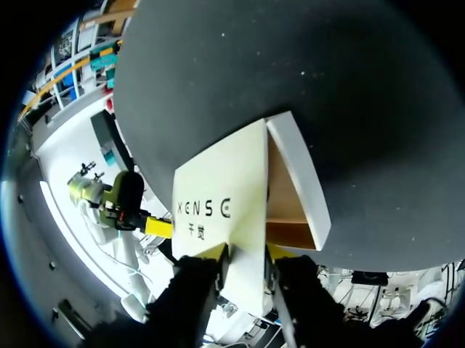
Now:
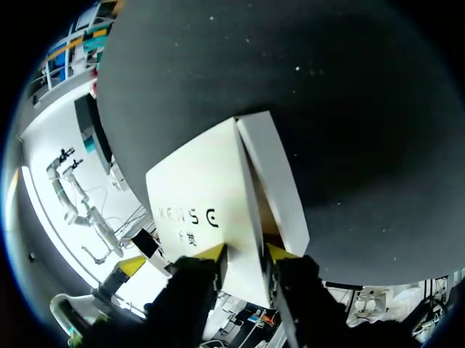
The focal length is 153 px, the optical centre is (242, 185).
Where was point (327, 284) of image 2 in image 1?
[353, 278]
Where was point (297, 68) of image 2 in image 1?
[302, 73]
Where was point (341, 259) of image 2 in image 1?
[362, 243]
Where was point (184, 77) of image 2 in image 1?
[203, 87]
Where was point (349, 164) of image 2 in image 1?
[356, 148]
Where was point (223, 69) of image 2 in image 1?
[238, 77]
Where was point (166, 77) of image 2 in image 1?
[185, 88]
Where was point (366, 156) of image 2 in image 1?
[370, 139]
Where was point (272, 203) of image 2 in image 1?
[294, 187]
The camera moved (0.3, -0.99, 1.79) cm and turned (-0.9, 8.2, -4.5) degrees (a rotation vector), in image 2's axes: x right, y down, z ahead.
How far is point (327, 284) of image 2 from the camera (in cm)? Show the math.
Match in image 1: (353, 278)
Lens distortion: too large to triangulate
Depth ≈ 67.7 cm
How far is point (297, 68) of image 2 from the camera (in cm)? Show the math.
Match in image 1: (302, 73)
Lens distortion: too large to triangulate
Depth ≈ 7.3 cm
